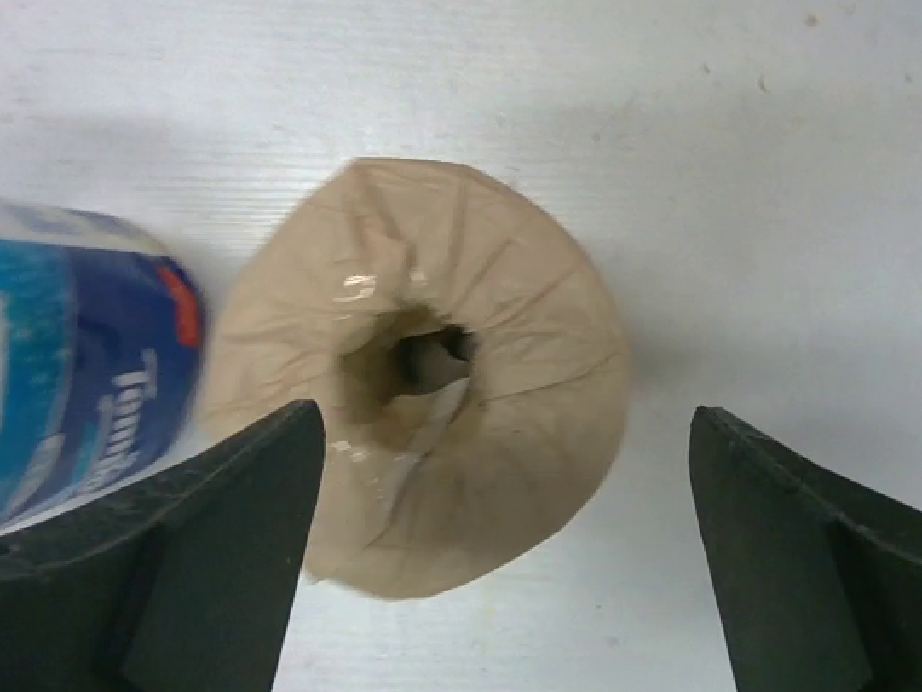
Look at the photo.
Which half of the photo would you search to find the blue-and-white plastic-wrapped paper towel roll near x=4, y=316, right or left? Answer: left
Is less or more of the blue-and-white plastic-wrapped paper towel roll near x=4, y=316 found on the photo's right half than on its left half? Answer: less
